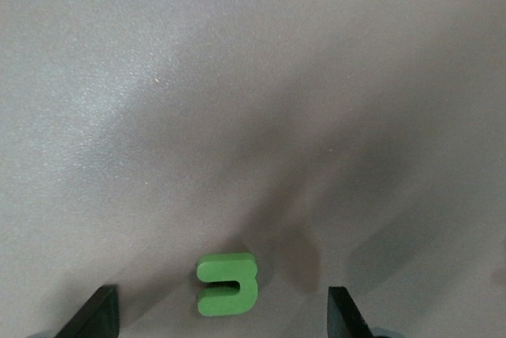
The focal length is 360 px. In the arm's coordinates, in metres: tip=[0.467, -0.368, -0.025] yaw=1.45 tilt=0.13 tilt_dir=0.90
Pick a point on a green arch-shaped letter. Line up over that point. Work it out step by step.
Green arch-shaped letter: at (226, 284)
Where the gripper would land: (224, 293)
Error right in the image ≈ 0.002 m
Error up in the image ≈ 0.012 m
Image right, in the arm's axes = (cos(yaw), sin(yaw)) = (cos(1.45), sin(1.45)) = (0.121, 0.993)
Image up, in the arm's axes = (-sin(yaw), cos(yaw)) = (-0.993, 0.121)
Move = error right × image right + error up × image up = 0.002 × (0.121, 0.993) + 0.012 × (-0.993, 0.121) = (-0.012, 0.003) m
Goal = tip + move = (0.467, -0.368) + (-0.012, 0.003) = (0.455, -0.365) m
Length of the move = √((-0.012)² + 0.003²) = 0.012 m
Lined up before moving (within 0.02 m)? 0.012 < 0.02, so yes
